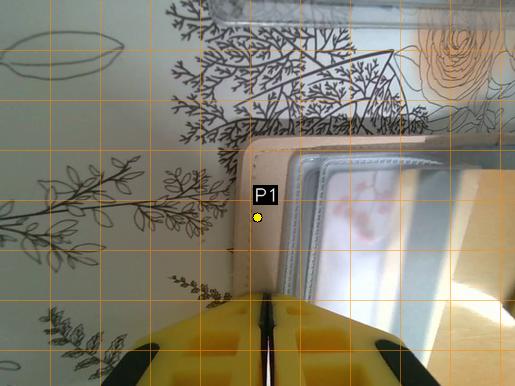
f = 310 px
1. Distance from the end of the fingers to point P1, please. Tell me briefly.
3.0 cm, roughly.
